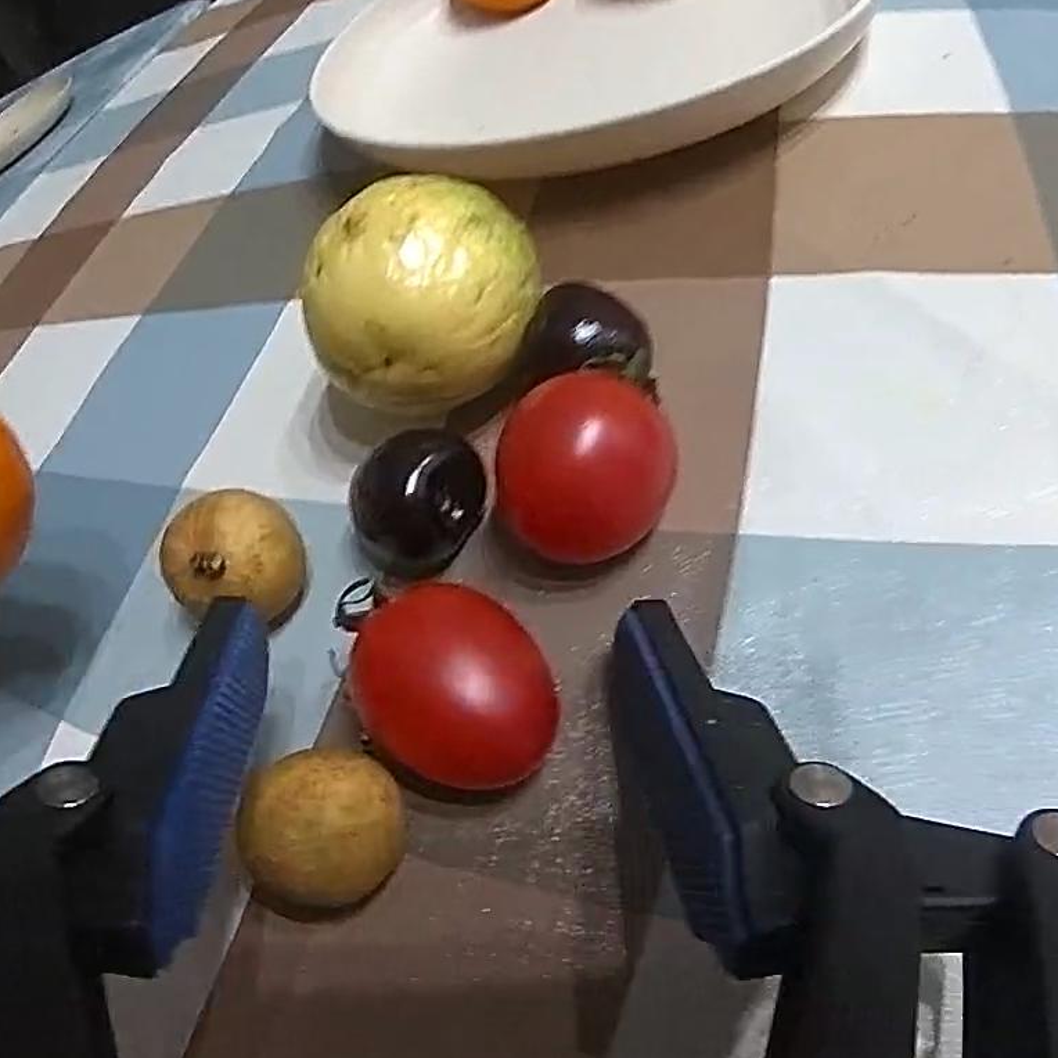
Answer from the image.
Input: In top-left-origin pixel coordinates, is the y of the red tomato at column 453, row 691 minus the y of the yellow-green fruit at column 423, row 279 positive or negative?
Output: Positive
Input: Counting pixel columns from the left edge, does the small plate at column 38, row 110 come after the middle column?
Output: No
